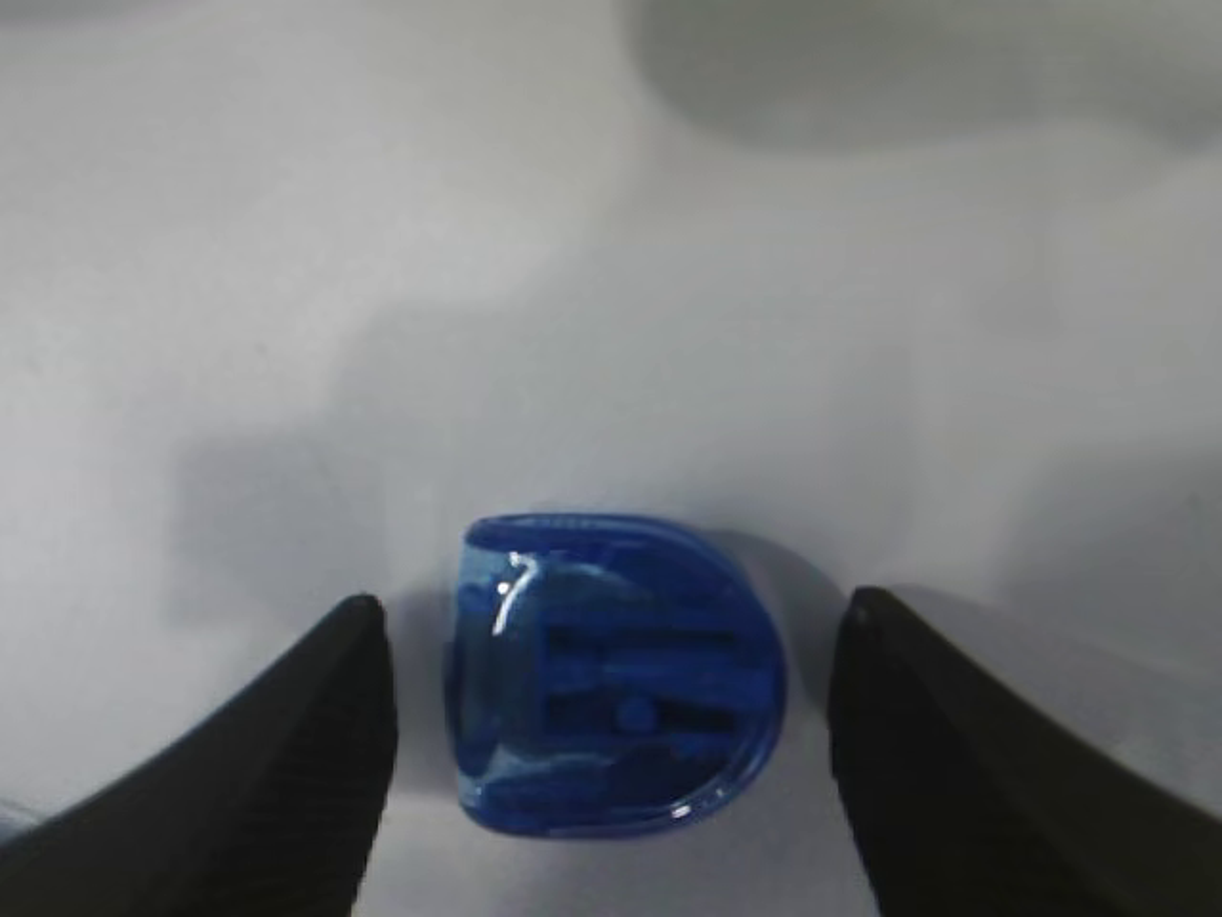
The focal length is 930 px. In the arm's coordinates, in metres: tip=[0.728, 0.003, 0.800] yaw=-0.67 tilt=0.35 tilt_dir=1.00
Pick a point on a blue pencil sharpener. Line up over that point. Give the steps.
Blue pencil sharpener: at (617, 698)
Spot straight below the gripper: (606, 618)
Gap right in the image ~ 0.001 m
Gap up in the image ~ -0.007 m
Image right, in the arm's axes = (cos(yaw), sin(yaw)) = (cos(-0.67), sin(-0.67)) = (0.784, -0.621)
Image up, in the arm's axes = (-sin(yaw), cos(yaw)) = (0.621, 0.784)
Move = gap right * image right + gap up * image up = 0.001 * (0.784, -0.621) + (-0.007) * (0.621, 0.784) = (-0.004, -0.006) m
New position = tip + move = (0.728, 0.003) + (-0.004, -0.006) = (0.724, -0.003) m
Length of the move = sqrt((-0.004)**2 + (-0.006)**2) = 0.007 m
Lined up before the move (within 0.02 m)? 0.007 < 0.02, so yes
